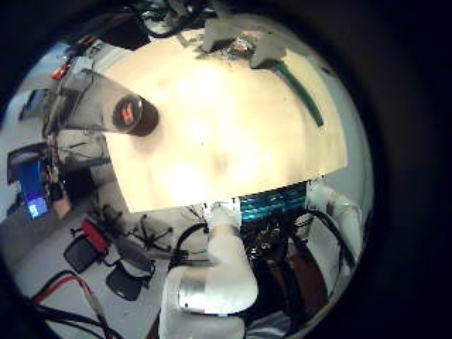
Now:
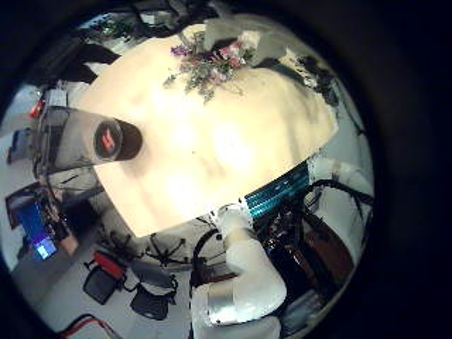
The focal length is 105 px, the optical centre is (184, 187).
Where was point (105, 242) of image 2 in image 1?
[96, 213]
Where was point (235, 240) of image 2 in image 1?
[220, 233]
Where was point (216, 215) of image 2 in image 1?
[208, 209]
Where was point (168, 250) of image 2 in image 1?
[154, 235]
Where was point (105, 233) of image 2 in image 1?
[98, 205]
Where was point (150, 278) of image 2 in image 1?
[130, 258]
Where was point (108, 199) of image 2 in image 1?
[110, 172]
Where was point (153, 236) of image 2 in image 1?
[143, 218]
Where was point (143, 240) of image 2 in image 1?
[133, 220]
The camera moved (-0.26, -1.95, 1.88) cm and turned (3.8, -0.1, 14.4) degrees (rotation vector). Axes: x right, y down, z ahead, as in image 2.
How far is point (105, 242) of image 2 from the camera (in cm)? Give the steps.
Match in image 1: (96, 213)
Lens distortion: too large to triangulate
Estimated depth ≈ 155.5 cm
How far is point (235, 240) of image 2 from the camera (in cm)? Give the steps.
Match in image 1: (220, 233)
Lens distortion: too large to triangulate
Estimated depth ≈ 22.2 cm
